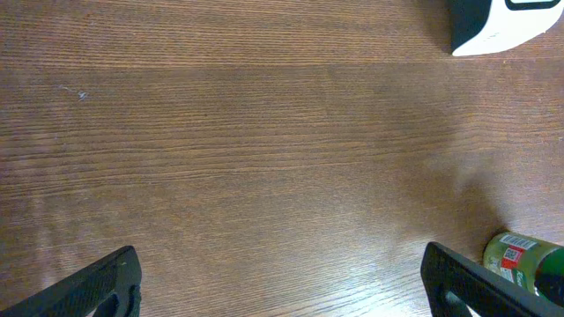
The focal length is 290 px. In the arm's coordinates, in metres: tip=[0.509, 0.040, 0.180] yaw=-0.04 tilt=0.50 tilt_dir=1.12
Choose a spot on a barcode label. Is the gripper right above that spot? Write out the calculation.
Barcode label: at (510, 254)
Going straight down, the gripper lands at: (239, 193)
Gap right in the picture: about 0.295 m
Gap up in the picture: about -0.069 m
Picture right, in the arm's axes = (cos(yaw), sin(yaw)) = (cos(-0.04), sin(-0.04)) = (0.999, -0.040)
Picture up, in the arm's axes = (-sin(yaw), cos(yaw)) = (0.040, 0.999)
Move = gap right * picture right + gap up * picture up = 0.295 * (0.999, -0.040) + (-0.069) * (0.040, 0.999) = (0.292, -0.081) m
Target = tip + move = (0.509, 0.040) + (0.292, -0.081) = (0.801, -0.041) m
Length of the move = sqrt(0.292^2 + (-0.081)^2) = 0.303 m
Lined up (within 0.02 m)? 0.303 >= 0.02, so no
